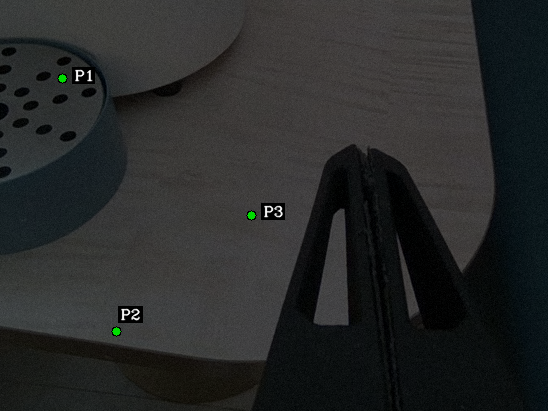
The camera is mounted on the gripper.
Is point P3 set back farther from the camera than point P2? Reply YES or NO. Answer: YES
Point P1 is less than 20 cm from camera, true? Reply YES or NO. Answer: NO
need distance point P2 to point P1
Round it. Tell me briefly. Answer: Looks like 15 cm.
